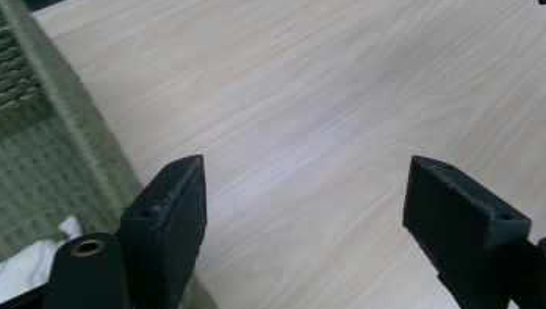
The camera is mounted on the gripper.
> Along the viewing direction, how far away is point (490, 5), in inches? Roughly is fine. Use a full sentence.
The distance between the lens and point (490, 5) is 16 inches.
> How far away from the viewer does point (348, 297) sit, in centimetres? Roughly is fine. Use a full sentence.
The estimated depth of point (348, 297) from the camera is 24 centimetres.
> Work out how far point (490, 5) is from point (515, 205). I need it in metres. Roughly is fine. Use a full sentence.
Point (490, 5) and point (515, 205) are 0.25 metres apart.
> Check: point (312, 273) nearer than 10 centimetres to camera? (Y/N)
N
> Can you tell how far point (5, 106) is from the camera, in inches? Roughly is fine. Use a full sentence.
Measured from the camera, point (5, 106) is 11 inches away.
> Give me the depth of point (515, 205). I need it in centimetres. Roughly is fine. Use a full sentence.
Point (515, 205) has a depth from the camera of 28 centimetres.
